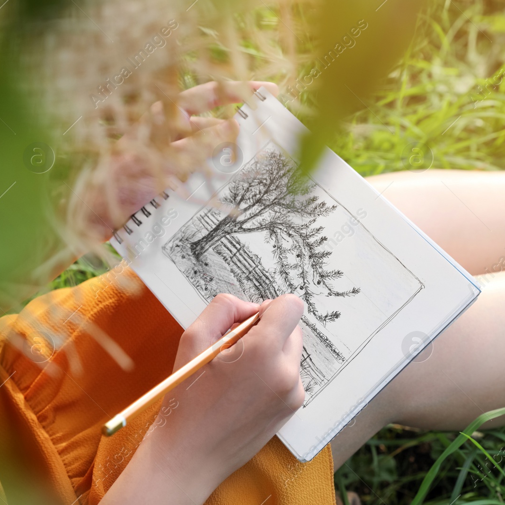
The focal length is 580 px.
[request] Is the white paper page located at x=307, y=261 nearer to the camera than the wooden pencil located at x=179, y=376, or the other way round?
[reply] The wooden pencil
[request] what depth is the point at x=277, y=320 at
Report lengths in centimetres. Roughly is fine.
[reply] 43 centimetres
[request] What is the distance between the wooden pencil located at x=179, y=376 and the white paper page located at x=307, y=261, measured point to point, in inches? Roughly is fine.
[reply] 6 inches
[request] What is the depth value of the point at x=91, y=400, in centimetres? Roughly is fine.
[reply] 49 centimetres
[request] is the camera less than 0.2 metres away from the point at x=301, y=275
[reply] No
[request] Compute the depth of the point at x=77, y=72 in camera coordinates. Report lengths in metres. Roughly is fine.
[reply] 0.16 metres
